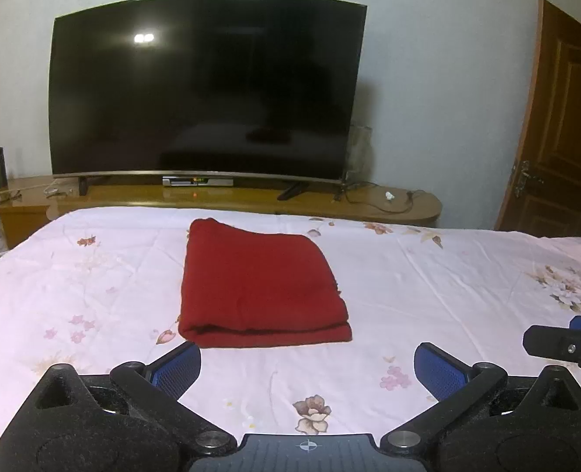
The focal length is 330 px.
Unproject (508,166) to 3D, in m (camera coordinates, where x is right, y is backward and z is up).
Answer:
(1.177, -1.477, 0.408)

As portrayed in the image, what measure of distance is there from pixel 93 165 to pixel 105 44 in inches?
18.62

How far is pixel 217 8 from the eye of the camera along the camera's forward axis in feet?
2.941

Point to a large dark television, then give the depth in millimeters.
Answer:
(205, 87), 1026 millimeters

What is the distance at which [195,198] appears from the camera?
1.115 meters

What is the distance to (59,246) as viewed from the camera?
52.3cm

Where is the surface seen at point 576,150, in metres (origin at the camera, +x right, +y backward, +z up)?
(1.559, -1.243, 0.529)

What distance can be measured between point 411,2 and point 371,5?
0.199 metres

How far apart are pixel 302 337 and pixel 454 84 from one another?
4.776 ft

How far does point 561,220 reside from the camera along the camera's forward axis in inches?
55.74

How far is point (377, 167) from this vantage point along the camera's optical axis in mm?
1467

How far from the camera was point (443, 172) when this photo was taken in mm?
1486

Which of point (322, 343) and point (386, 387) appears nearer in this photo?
point (386, 387)

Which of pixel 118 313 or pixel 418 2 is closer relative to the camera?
pixel 118 313

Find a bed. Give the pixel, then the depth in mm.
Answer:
[460, 279], 594 mm

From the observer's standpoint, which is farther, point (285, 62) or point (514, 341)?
point (285, 62)

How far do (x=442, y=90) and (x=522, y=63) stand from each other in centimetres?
56.4

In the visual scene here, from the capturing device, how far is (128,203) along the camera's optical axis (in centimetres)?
104.7

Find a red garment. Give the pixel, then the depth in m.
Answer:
(261,288), 0.464 m

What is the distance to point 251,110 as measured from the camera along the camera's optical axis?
1079 mm
